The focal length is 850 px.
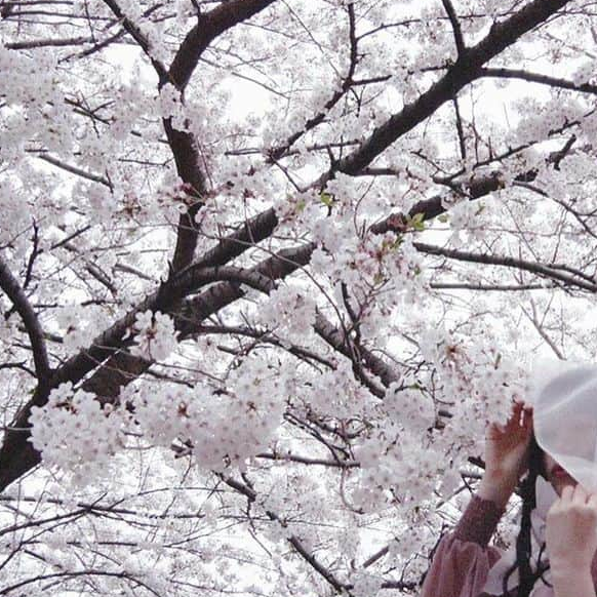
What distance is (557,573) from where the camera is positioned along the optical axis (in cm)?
135

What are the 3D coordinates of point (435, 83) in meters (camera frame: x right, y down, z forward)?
(0.52, -0.81, 3.16)

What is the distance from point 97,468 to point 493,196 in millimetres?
2304

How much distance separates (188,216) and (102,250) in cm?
68

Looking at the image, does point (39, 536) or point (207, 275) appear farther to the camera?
point (39, 536)

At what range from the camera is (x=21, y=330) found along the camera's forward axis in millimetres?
4175

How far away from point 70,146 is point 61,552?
377cm

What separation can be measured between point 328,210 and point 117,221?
1.14 meters

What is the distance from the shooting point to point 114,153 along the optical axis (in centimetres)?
337

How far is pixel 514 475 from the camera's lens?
1703 mm

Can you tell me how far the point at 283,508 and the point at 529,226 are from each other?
7.10 feet

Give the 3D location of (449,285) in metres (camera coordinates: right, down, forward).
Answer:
(0.63, -0.05, 3.49)

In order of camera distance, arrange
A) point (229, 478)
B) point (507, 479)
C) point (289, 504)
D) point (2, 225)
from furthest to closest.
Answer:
point (289, 504) → point (2, 225) → point (229, 478) → point (507, 479)

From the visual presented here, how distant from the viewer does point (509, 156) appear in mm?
3409

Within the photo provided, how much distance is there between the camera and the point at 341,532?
4618 mm

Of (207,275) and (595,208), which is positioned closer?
(207,275)

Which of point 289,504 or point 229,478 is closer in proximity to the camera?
point 229,478

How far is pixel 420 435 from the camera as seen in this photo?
203cm

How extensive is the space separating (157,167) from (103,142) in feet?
4.62

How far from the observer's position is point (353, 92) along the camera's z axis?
13.6 feet

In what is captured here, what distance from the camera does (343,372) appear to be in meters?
2.27

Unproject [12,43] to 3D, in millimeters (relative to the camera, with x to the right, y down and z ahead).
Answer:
(-1333, -1203, 4168)

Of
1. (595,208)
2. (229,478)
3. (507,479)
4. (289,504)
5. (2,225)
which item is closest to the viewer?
(507,479)
